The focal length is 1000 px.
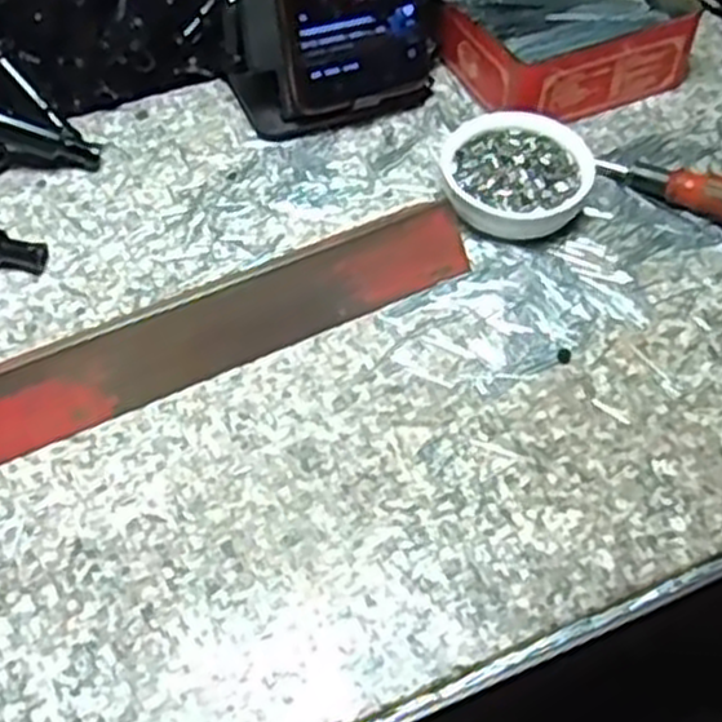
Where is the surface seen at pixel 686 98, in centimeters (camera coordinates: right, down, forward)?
(18.5, -14.9, 56.6)

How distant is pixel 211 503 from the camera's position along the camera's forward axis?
40.5cm

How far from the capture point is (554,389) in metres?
0.44

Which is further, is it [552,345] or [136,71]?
[136,71]

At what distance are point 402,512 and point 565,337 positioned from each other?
0.380ft

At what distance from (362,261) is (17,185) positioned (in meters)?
0.19

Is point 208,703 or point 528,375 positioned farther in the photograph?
point 528,375

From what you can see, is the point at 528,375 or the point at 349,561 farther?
the point at 528,375

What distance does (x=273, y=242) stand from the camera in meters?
0.49

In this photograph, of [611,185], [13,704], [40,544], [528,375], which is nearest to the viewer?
[13,704]

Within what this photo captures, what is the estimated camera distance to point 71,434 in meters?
0.42

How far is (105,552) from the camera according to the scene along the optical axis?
39.0 centimetres

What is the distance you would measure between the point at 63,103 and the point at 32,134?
47 mm

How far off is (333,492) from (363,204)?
0.16 metres

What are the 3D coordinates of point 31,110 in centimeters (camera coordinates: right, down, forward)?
(-17.5, -13.3, 51.5)

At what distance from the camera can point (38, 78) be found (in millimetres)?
523

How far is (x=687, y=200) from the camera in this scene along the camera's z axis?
500 millimetres

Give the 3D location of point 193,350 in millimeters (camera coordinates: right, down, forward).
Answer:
(-74, -5, 438)

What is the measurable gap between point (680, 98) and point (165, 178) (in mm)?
293

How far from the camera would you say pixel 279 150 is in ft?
1.74

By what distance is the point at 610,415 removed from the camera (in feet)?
1.42

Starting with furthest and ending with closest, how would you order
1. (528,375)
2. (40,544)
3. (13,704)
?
(528,375) → (40,544) → (13,704)

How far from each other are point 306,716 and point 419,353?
16.2 centimetres
